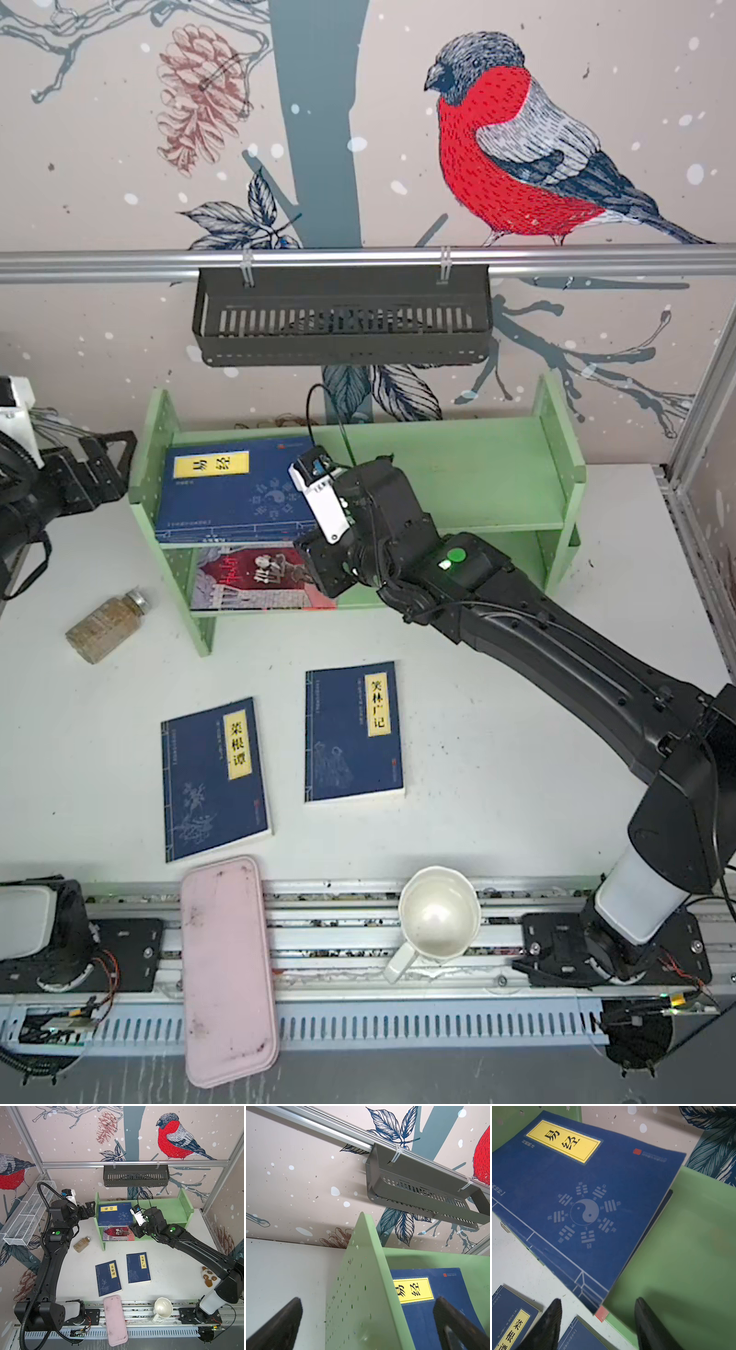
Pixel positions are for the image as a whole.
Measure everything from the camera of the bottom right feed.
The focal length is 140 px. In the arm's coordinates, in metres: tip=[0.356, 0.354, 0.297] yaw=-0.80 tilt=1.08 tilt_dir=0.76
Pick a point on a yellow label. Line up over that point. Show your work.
Yellow label: pixel (565, 1141)
Going straight down, the gripper lands at: (597, 1304)
Error right in the image ≈ -0.035 m
Error up in the image ≈ 0.149 m
Image right, in the arm's axes = (cos(yaw), sin(yaw)) = (cos(-0.80), sin(-0.80)) = (0.697, -0.717)
Image up, in the arm's axes = (-sin(yaw), cos(yaw)) = (0.717, 0.697)
Move = error right · image right + error up · image up = -0.035 · (0.697, -0.717) + 0.149 · (0.717, 0.697) = (0.082, 0.129) m
Target = tip + move = (0.356, 0.354) + (0.082, 0.129) = (0.438, 0.483) m
Length of the move = √(0.082² + 0.129²) = 0.153 m
Lined up already (within 0.02 m)? 0.153 ≥ 0.02, so no
